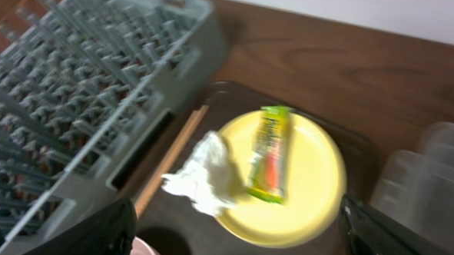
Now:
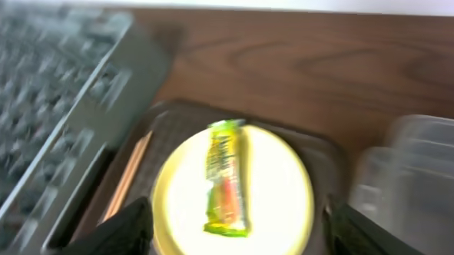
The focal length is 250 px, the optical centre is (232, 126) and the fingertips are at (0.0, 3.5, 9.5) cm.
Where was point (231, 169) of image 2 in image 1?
[277, 148]
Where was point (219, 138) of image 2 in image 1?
[269, 120]
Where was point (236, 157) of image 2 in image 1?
[283, 138]
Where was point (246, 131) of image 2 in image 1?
[294, 119]
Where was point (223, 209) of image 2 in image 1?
[265, 179]
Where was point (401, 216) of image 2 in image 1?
[421, 214]
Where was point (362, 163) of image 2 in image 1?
[391, 162]
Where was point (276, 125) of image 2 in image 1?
[320, 118]
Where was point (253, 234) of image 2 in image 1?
[288, 203]
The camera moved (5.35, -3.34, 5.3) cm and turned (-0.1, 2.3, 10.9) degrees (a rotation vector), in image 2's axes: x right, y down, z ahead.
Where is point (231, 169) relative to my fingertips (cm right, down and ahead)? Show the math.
In image 1: (277, 148)
Lens distortion: small
Without the rotation = (277, 148) rotated by (0.1, -2.3, -10.9) degrees = (270, 140)
Parallax in x = 270 - 231 = 39 px
Pixels from centre = 270 - 232 = 38 px
Depth = (focal length · move right - pixels from centre · move ahead) / parallax = (250 · 5.35 - 38 · 5.3) / 39 = (1337.5 - 201.4) / 39 = 1136.1 / 39 = 29.1 cm
Right of the camera = (x - centre x) · depth / focal length = (231 - 232) · 29.1 / 250 = -0.1 cm
Down from the camera = (y - centre y) · depth / focal length = (169 - 126) · 29.1 / 250 = 5.0 cm
From the fingertips = (right, down, depth) - fingertips = (-0.1, 5.0, 29.1) - (0.0, 3.5, 9.5) = (-0.1, 1.5, 19.6) cm
Between the fingers? no
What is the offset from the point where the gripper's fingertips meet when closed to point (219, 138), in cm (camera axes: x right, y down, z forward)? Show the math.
In image 1: (269, 120)
Lens distortion: small
Without the rotation = (269, 120) rotated by (0.1, -2.3, -10.9) degrees = (257, 114)
Parallax in x = 257 - 219 = 38 px
Pixels from centre = 257 - 232 = 25 px
Depth = (focal length · move right - pixels from centre · move ahead) / parallax = (250 · 5.35 - 25 · 5.3) / 38 = (1337.5 - 132.5) / 38 = 1205 / 38 = 31.7 cm
Right of the camera = (x - centre x) · depth / focal length = (219 - 232) · 31.7 / 250 = -1.6 cm
Down from the camera = (y - centre y) · depth / focal length = (138 - 126) · 31.7 / 250 = 1.5 cm
From the fingertips = (right, down, depth) - fingertips = (-1.6, 1.5, 31.7) - (0.0, 3.5, 9.5) = (-1.6, -2.0, 22.2) cm
Between the fingers? no
